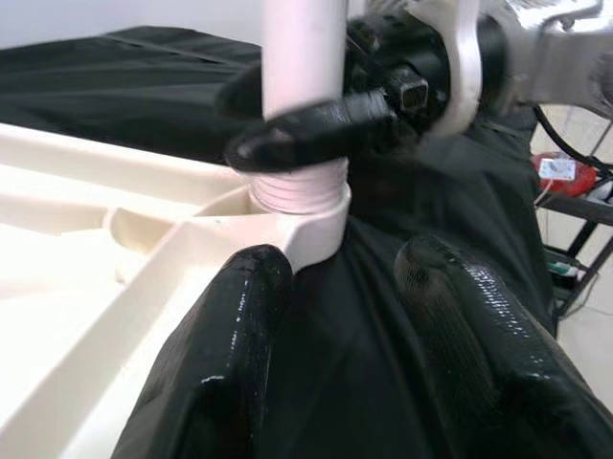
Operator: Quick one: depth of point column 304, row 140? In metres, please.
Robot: 0.153 metres
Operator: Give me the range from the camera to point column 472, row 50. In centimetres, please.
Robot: 16.8 centimetres
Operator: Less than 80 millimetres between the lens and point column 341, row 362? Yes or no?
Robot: no
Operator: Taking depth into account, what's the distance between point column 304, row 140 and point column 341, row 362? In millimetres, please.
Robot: 106 millimetres
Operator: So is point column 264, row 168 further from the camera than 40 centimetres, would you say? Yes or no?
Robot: no
